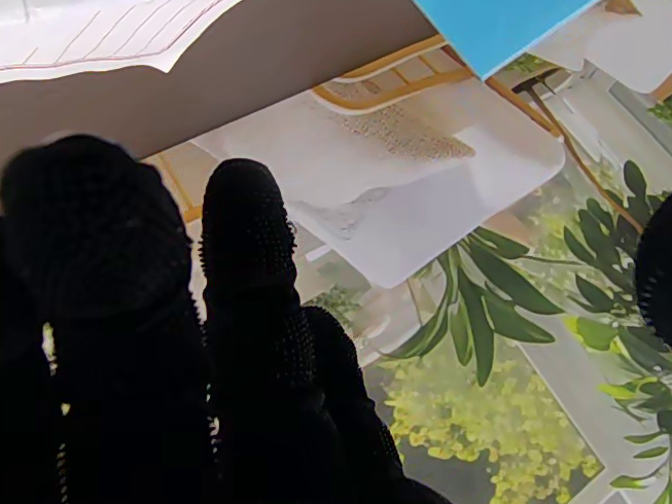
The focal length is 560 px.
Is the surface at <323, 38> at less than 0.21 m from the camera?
No.

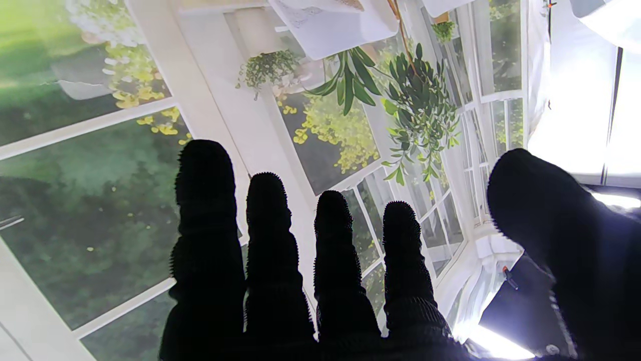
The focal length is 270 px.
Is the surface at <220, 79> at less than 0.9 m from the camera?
Yes.

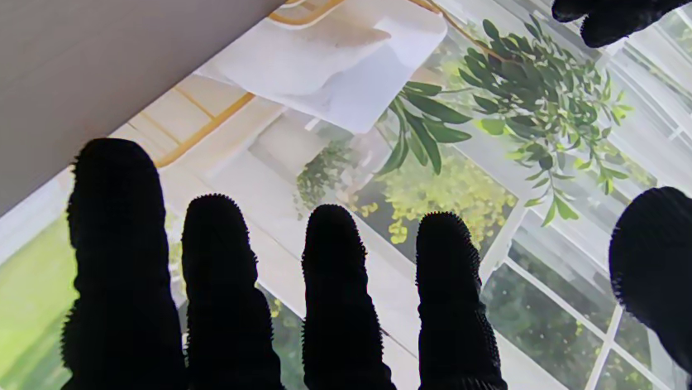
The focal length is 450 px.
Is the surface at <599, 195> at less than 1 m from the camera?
Yes.

